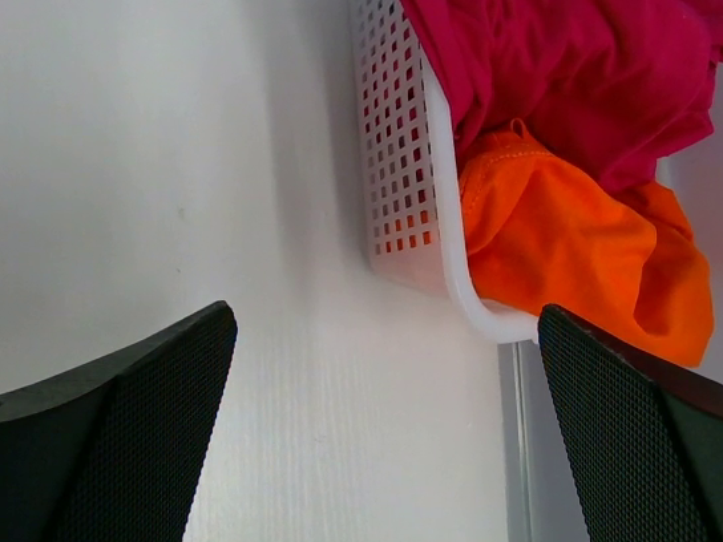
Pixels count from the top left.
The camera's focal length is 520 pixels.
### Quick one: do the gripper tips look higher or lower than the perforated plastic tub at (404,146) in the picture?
In the picture, the gripper tips appear lower than the perforated plastic tub at (404,146).

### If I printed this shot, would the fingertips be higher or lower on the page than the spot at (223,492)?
In the shot, the fingertips appear higher than the spot at (223,492).

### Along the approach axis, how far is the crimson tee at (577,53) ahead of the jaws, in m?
That'd be 0.154 m.

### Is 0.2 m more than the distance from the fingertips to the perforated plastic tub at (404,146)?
yes

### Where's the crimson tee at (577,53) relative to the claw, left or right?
Right, judging by the image.

